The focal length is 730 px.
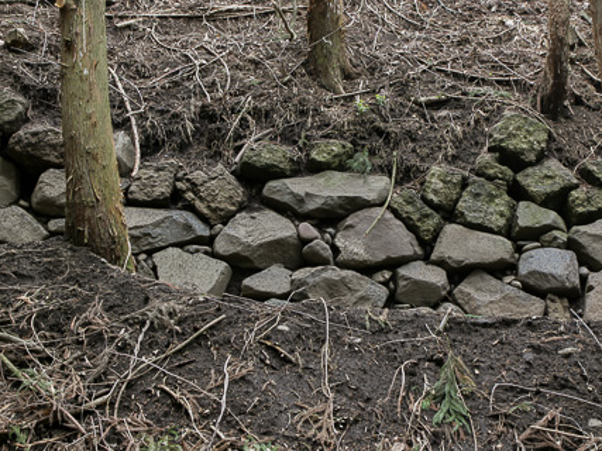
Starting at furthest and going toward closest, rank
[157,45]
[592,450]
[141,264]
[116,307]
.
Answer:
[157,45], [141,264], [116,307], [592,450]

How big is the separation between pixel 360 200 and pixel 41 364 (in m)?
2.25

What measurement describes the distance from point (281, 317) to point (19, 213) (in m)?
2.10

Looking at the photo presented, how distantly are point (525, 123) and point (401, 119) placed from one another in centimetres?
91

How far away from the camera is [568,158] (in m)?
5.24

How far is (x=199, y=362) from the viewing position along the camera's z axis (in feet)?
12.2

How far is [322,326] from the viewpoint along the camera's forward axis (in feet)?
13.3

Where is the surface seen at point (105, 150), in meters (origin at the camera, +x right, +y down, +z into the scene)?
(-1.10, -0.43, 4.27)

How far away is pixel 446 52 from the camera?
6.06m

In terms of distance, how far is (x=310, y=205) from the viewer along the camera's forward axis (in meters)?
4.97

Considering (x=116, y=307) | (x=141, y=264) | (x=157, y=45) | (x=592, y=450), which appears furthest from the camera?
(x=157, y=45)

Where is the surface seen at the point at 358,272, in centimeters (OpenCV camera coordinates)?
(39, 31, 489)

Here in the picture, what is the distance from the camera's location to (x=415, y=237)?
4.95m

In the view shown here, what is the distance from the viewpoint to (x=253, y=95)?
5.45 m

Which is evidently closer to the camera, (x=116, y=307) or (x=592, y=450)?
(x=592, y=450)

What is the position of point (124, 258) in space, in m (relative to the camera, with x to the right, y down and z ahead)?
(-1.01, 0.19, 4.39)

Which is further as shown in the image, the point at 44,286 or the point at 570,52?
the point at 570,52

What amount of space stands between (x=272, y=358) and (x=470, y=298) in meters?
1.62

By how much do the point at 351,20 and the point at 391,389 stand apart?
386 centimetres

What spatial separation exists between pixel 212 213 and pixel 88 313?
1.31 meters

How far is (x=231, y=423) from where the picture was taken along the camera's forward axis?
134 inches

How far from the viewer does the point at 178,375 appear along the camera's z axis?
364 centimetres

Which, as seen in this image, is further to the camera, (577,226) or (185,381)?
(577,226)
